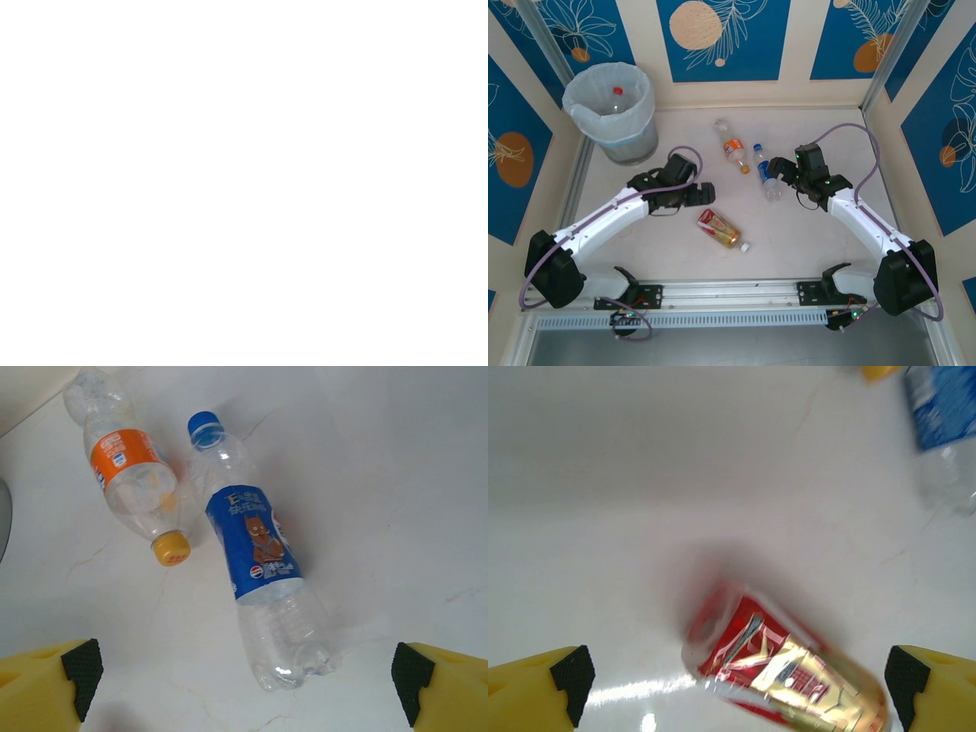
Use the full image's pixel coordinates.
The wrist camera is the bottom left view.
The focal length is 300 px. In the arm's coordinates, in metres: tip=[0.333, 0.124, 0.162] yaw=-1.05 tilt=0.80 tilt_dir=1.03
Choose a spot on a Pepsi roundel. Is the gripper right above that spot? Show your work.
Pepsi roundel: at (257, 570)
Going straight down, the gripper lands at: (325, 634)
Gap right in the picture ≈ -0.034 m
Gap up in the picture ≈ 0.039 m
Picture right, in the arm's axes = (cos(yaw), sin(yaw)) = (cos(-1.05), sin(-1.05)) = (0.498, -0.867)
Picture up, in the arm's axes = (-sin(yaw), cos(yaw)) = (0.867, 0.498)
Move = gap right × picture right + gap up × picture up = -0.034 × (0.498, -0.867) + 0.039 × (0.867, 0.498) = (0.017, 0.049) m
New position = tip + move = (0.333, 0.124) + (0.017, 0.049) = (0.350, 0.173) m
Distance to move = √(0.017² + 0.049²) = 0.052 m
Lined up (within 0.02 m)? 0.052 ≥ 0.02, so no
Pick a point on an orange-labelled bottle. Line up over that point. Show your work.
Orange-labelled bottle: at (125, 469)
Going straight down, the gripper lands at: (325, 634)
Gap right in the picture ≈ -0.160 m
Gap up in the picture ≈ 0.135 m
Picture right, in the arm's axes = (cos(yaw), sin(yaw)) = (cos(-1.05), sin(-1.05)) = (0.498, -0.867)
Picture up, in the arm's axes = (-sin(yaw), cos(yaw)) = (0.867, 0.498)
Move = gap right × picture right + gap up × picture up = -0.160 × (0.498, -0.867) + 0.135 × (0.867, 0.498) = (0.037, 0.206) m
New position = tip + move = (0.333, 0.124) + (0.037, 0.206) = (0.370, 0.330) m
Distance to move = √(0.037² + 0.206²) = 0.209 m
Lined up before the move (within 0.02 m)? 0.209 ≥ 0.02, so no
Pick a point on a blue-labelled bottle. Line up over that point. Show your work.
Blue-labelled bottle: at (255, 545)
Going straight down, the gripper lands at: (325, 634)
Gap right in the picture ≈ -0.037 m
Gap up in the picture ≈ 0.057 m
Picture right, in the arm's axes = (cos(yaw), sin(yaw)) = (cos(-1.05), sin(-1.05)) = (0.498, -0.867)
Picture up, in the arm's axes = (-sin(yaw), cos(yaw)) = (0.867, 0.498)
Move = gap right × picture right + gap up × picture up = -0.037 × (0.498, -0.867) + 0.057 × (0.867, 0.498) = (0.031, 0.060) m
New position = tip + move = (0.333, 0.124) + (0.031, 0.060) = (0.364, 0.184) m
Distance to move = √(0.031² + 0.060²) = 0.068 m
Lined up before the move (within 0.02 m)? 0.068 ≥ 0.02, so no
